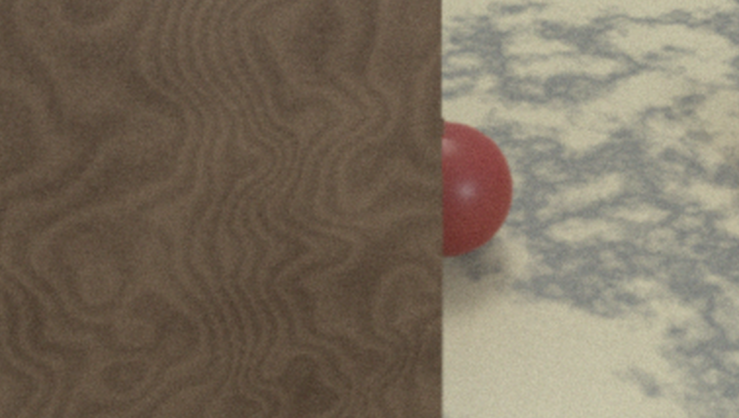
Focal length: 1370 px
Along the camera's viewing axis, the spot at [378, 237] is five hundred fifty-nine millimetres out.
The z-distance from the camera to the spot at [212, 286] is five hundred thirty-five millimetres.
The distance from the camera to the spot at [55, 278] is five hundred two millimetres.
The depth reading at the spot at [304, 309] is five hundred sixty-one millimetres.
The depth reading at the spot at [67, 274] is five hundred three millimetres.
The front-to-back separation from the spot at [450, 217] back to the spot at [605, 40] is two hundred sixty-five millimetres.
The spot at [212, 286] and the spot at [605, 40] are five hundred fifty-nine millimetres apart.
